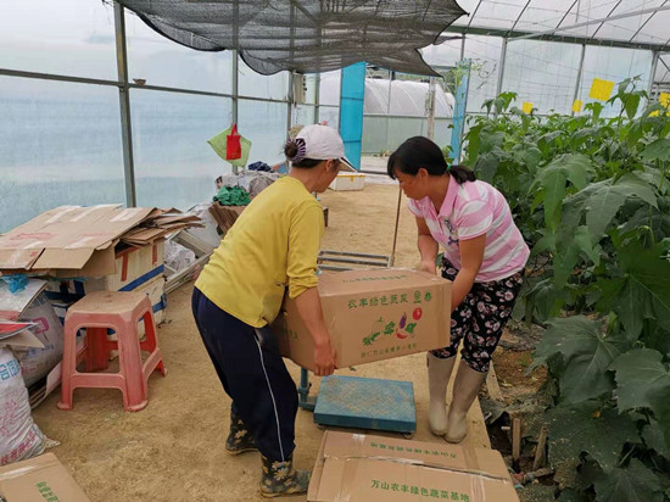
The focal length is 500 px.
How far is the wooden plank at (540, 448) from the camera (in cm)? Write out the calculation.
Opposite edges: (543, 426), (537, 469)
Real span ≈ 20.3 cm
Span in pixels = sqrt((543 - 537)^2 + (469 - 426)^2) = 43 px
Depth = focal length * real span / span in pixels = 500 * 20.3 / 43 = 236.0 cm
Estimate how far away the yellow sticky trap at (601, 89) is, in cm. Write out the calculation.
Opposite edges: (590, 87), (612, 92)
Real span ≈ 13.2 cm
Span in pixels = sqrt((612 - 590)^2 + (92 - 87)^2) = 23 px
Depth = focal length * real span / span in pixels = 500 * 13.2 / 23 = 287.0 cm
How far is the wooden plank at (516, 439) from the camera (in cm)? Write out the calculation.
Opposite edges: (516, 417), (516, 461)
Real span ≈ 21.7 cm
Span in pixels = 461 - 417 = 44 px
Depth = focal length * real span / span in pixels = 500 * 21.7 / 44 = 246.6 cm
